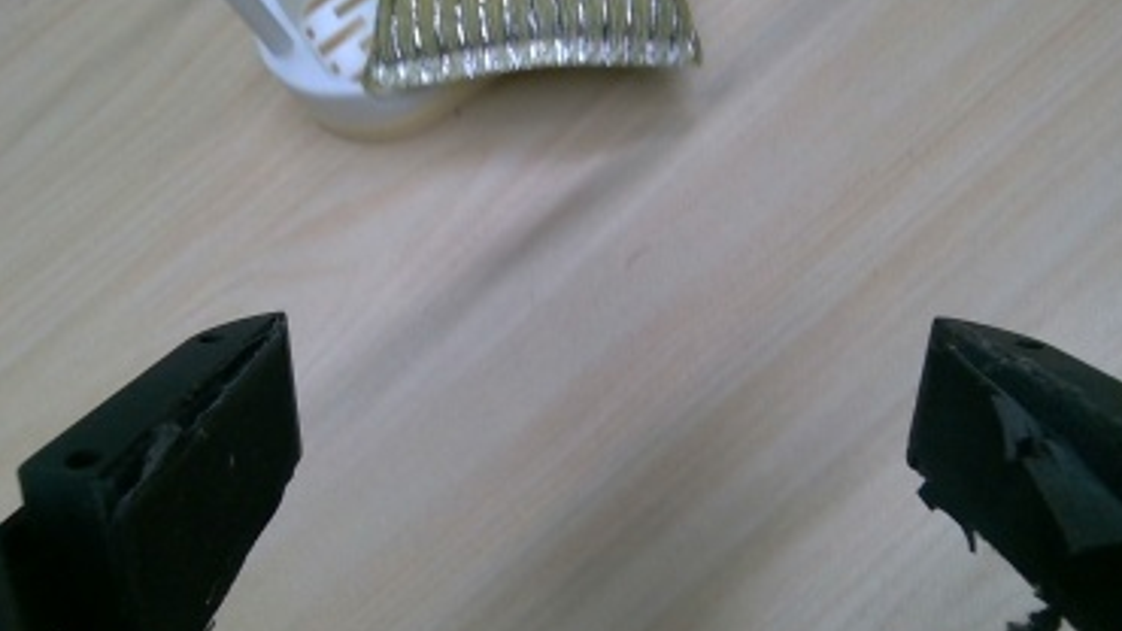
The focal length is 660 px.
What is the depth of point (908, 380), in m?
0.165
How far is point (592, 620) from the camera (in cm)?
16.2
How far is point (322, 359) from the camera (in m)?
0.193
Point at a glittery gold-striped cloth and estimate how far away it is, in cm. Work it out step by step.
Location: (492, 7)
Opposite edges: (377, 16), (689, 16)
Apparent size = 689 − 377 = 312 px
Actual size ≈ 8.6 cm
Distance = focal length × actual size / apparent size = 660 × 8.6 / 312 = 18.2 cm
